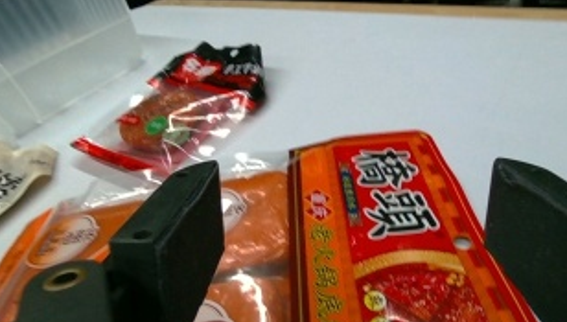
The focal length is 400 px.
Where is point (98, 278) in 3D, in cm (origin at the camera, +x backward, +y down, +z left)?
(-6.6, 1.8, 2.9)

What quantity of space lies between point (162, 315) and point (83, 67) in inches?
15.75

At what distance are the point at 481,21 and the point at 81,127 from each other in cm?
37.1

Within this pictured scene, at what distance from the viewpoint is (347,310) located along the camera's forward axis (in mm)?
153

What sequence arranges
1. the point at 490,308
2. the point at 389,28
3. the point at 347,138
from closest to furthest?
1. the point at 490,308
2. the point at 347,138
3. the point at 389,28

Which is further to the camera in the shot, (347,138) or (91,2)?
(91,2)

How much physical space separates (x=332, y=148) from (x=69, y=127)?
26.4 cm

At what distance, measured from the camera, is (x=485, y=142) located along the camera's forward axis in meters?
0.22

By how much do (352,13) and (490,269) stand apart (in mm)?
344

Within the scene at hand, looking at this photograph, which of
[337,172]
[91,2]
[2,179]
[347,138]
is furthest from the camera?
[91,2]

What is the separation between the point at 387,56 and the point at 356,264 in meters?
0.22

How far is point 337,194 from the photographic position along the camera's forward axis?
0.20m

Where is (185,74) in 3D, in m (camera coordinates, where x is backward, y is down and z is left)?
(-0.358, -0.076, 0.085)

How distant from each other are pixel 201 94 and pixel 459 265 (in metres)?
0.22

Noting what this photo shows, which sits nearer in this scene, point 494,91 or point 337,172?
point 337,172

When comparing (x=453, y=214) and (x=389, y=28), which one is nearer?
(x=453, y=214)

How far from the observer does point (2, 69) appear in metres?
0.36

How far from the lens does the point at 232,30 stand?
1.578 ft

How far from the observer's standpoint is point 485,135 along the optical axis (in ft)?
0.75

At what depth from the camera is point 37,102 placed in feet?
1.27

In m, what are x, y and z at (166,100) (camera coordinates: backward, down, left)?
(-0.316, -0.047, 0.089)

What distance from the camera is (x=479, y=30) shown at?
1.096 feet

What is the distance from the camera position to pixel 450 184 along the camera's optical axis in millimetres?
199
